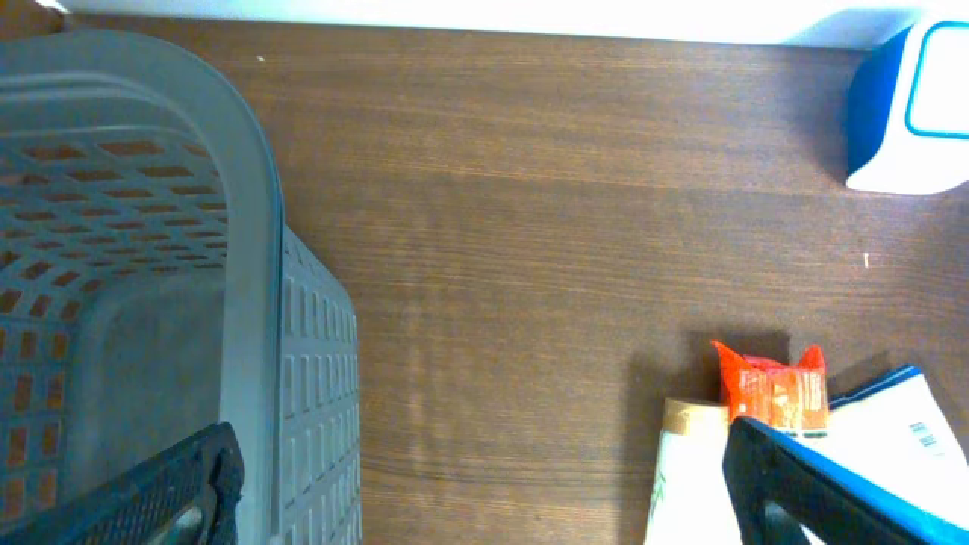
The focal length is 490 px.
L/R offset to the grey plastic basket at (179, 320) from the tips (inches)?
10.7 in left.
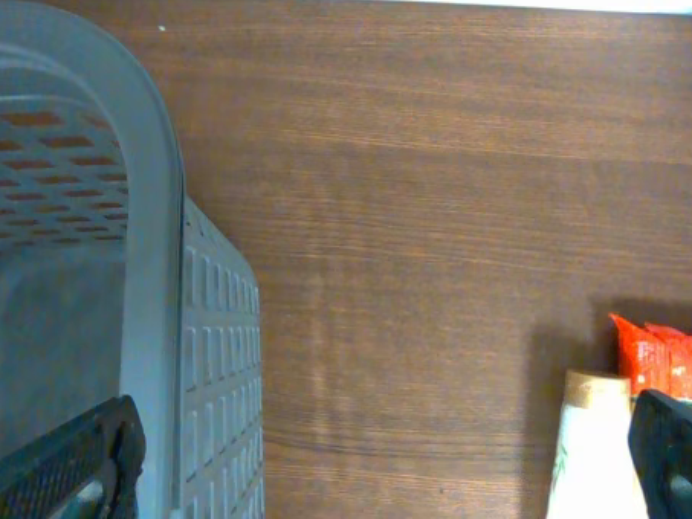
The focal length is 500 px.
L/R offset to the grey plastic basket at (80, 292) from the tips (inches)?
10.7 in left.
